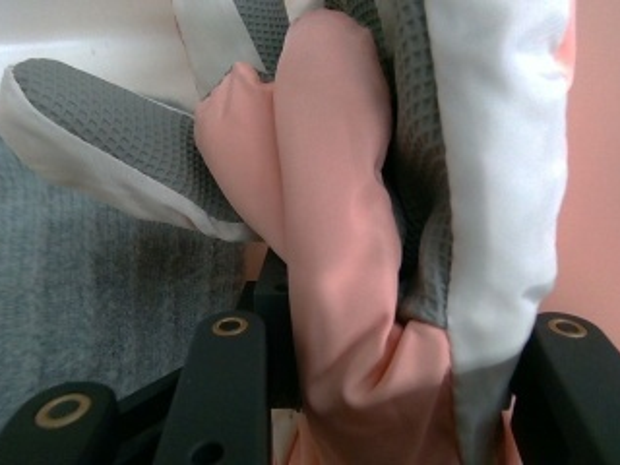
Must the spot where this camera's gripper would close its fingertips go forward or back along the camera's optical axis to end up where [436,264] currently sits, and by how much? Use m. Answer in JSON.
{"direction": "back", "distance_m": 0.045}

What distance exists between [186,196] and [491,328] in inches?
2.40

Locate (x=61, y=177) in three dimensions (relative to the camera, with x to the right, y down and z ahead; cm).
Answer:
(-5.0, -1.1, 8.7)

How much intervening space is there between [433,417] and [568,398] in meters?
0.021

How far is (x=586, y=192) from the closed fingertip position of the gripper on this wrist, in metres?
0.228

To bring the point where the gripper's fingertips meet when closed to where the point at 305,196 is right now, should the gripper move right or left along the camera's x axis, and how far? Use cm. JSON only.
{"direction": "left", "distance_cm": 1.7}

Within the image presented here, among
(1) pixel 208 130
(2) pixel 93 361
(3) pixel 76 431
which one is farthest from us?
(2) pixel 93 361

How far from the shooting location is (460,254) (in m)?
0.064

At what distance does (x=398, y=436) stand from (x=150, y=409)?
0.040 meters

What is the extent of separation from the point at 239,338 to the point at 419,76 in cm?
5.0

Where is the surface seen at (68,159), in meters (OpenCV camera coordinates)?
(-0.047, -0.014, 0.085)

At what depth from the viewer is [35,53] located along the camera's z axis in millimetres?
158

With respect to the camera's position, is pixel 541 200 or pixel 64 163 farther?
pixel 64 163

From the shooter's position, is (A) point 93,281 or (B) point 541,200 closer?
(B) point 541,200

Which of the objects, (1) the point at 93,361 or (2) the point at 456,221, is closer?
(2) the point at 456,221

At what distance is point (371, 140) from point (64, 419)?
5.9cm

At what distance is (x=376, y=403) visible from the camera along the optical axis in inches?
2.65

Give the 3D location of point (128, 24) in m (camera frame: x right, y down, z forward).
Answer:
(-0.073, -0.084, 0.173)

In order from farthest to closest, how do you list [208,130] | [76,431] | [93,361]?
[93,361] → [208,130] → [76,431]

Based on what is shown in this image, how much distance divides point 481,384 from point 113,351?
121 mm

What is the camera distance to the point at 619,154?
0.910 ft

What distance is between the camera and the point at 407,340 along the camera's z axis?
67 mm

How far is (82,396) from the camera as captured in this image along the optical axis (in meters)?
0.062

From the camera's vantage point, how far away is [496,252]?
0.062m

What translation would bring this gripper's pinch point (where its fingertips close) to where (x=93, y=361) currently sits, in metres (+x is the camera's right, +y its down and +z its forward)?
(-0.087, 0.035, 0.028)

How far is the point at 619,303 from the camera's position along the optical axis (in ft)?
0.830

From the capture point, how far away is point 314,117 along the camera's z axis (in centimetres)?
6.6
